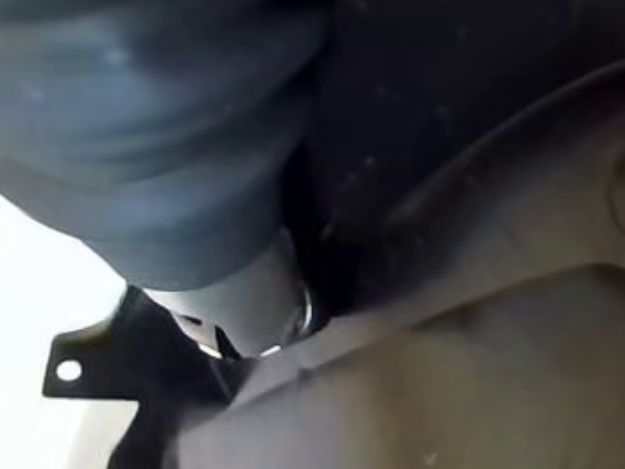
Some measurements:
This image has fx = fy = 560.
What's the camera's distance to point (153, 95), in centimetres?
6.8 cm.
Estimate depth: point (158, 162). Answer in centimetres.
7.7 cm.
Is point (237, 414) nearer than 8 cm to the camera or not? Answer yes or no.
No.
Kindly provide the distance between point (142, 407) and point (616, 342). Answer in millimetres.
107 mm.
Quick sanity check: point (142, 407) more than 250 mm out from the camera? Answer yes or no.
No.
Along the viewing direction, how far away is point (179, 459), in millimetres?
142 mm.
